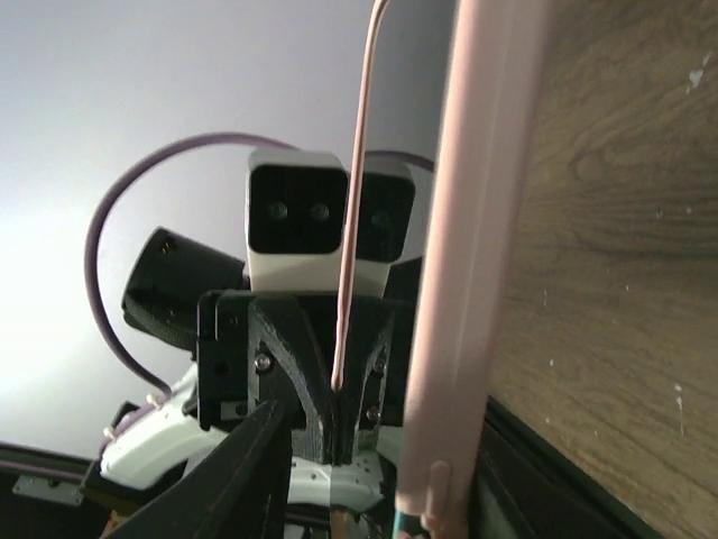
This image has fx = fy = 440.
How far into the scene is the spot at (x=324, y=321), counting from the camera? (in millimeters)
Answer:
195 mm.
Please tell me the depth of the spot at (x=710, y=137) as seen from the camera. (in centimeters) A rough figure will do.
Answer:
32 cm.
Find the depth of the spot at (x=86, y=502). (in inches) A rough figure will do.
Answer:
32 in.
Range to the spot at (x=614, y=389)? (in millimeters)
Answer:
342 mm.
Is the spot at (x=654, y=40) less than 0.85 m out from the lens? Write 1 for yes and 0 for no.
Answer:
1
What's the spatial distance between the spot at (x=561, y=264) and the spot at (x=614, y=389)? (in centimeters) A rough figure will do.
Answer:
15 cm.
